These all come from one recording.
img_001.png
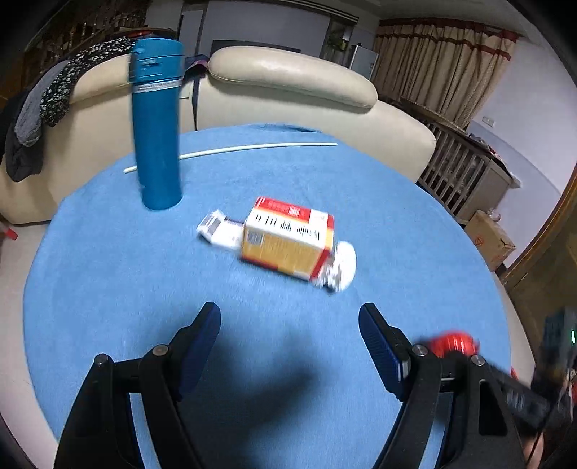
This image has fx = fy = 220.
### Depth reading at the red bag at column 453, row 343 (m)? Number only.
0.156

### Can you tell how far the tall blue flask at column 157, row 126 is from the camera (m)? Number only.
0.194

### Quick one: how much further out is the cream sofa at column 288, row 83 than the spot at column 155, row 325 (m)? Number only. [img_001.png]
0.318

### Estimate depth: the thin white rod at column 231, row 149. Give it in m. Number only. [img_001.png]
0.432

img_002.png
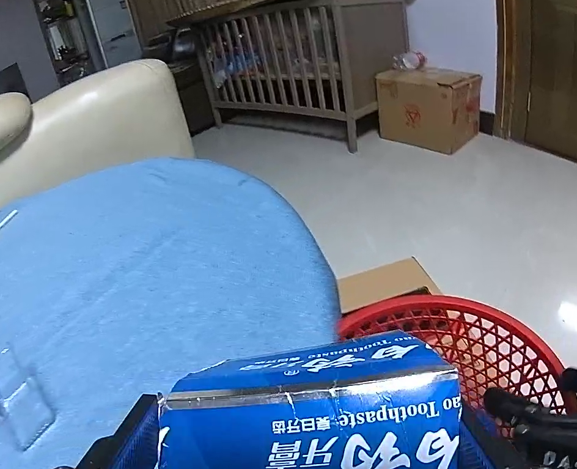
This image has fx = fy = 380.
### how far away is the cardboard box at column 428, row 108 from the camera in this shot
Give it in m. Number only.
1.733

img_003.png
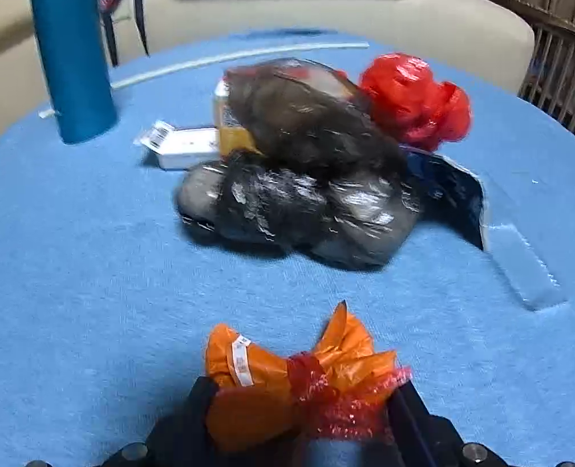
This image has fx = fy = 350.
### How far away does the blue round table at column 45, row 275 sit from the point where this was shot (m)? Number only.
0.171

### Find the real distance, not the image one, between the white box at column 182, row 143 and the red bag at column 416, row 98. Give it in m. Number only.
0.160

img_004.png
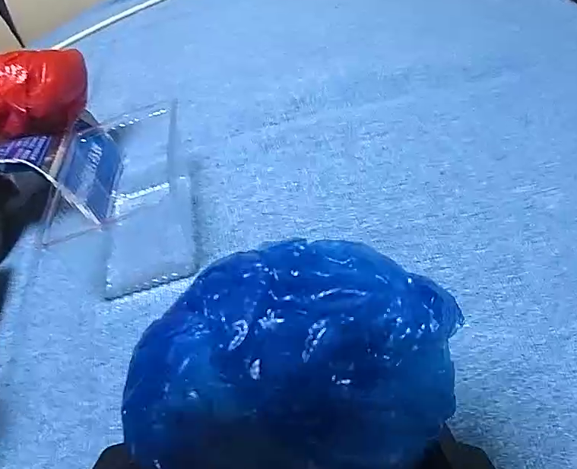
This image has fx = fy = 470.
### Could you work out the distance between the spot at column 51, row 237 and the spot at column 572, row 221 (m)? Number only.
0.244

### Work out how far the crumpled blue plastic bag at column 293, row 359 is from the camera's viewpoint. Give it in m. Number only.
0.082

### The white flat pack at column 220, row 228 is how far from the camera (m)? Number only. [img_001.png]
0.244

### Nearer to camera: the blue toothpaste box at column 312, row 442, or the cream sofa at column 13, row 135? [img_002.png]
blue toothpaste box

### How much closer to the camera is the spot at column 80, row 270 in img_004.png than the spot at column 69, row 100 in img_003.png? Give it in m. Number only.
0.067

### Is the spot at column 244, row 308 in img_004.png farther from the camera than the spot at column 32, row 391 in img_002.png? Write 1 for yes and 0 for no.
0

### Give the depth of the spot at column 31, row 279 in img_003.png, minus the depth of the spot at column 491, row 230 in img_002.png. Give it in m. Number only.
-1.111

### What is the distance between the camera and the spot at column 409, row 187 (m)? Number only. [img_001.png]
0.536

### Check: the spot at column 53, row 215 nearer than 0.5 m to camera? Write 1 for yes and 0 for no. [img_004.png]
1

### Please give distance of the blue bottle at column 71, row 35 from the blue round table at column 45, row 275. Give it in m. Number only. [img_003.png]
0.214

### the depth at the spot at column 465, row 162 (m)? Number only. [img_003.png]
0.274

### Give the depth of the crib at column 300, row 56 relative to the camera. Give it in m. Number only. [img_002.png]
1.848

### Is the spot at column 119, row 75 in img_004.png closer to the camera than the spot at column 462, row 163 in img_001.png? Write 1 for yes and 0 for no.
1

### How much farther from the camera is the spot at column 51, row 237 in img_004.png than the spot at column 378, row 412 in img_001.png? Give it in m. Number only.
0.071

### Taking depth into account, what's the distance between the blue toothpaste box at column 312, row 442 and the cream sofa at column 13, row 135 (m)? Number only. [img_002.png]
0.852

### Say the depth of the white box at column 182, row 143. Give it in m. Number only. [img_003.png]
0.241

